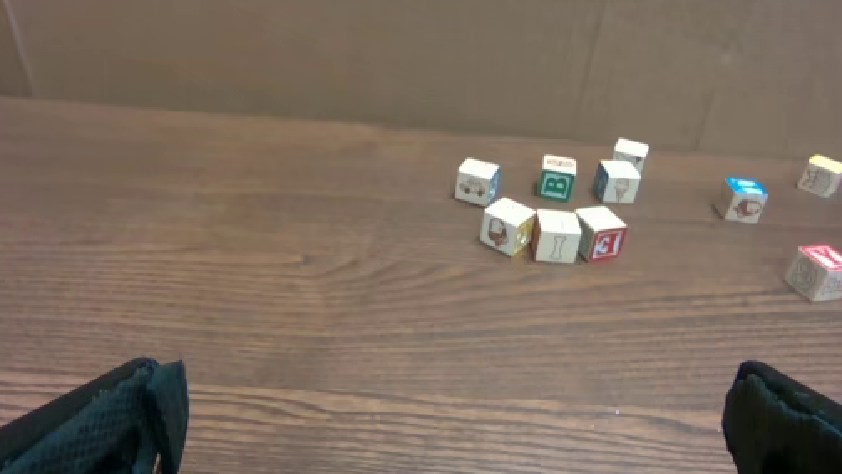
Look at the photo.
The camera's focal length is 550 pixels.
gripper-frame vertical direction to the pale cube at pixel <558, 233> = down
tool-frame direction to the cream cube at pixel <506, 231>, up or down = down
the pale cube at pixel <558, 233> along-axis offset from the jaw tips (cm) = 27.5
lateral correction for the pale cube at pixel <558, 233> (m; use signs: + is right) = 0.089
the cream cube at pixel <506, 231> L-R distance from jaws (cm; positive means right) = 5.2
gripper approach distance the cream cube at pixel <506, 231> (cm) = 28.4
